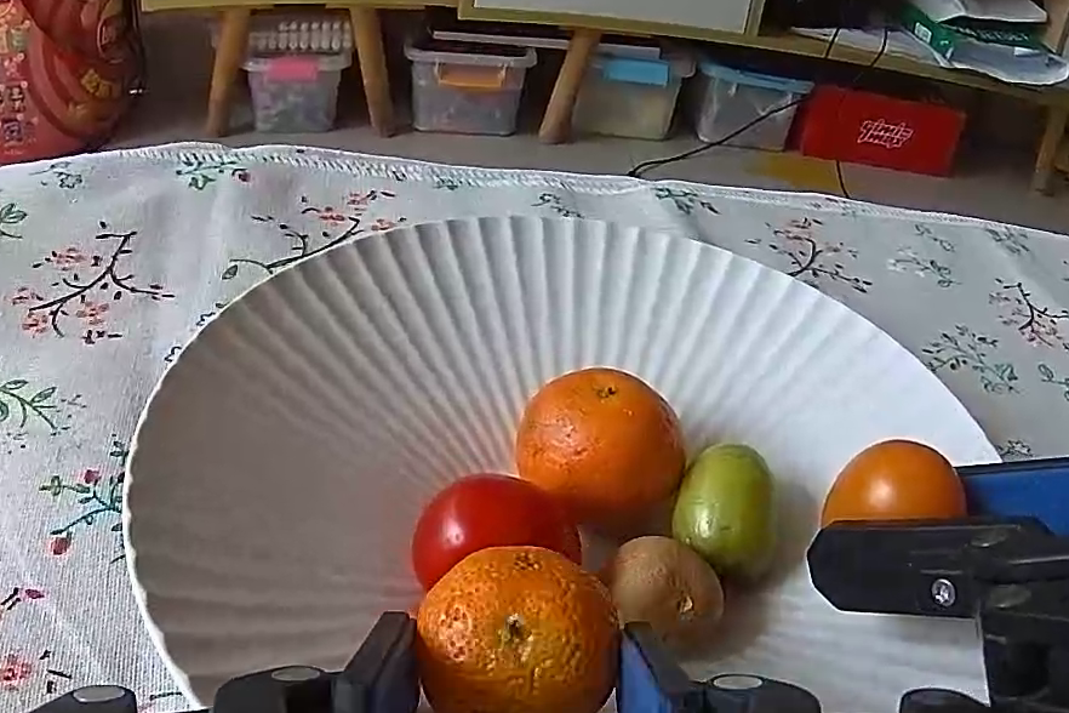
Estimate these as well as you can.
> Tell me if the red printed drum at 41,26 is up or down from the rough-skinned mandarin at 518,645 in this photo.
up
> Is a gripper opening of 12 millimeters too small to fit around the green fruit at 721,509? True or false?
True.
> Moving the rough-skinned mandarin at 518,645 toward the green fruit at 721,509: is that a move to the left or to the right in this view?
right
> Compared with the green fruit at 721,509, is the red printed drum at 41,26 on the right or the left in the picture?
left
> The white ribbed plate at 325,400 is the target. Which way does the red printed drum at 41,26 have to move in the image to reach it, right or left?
right
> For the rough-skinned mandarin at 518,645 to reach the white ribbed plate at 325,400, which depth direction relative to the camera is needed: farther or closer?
farther
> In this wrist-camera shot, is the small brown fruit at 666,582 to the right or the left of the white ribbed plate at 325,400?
right
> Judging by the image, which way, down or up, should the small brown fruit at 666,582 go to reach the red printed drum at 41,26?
up
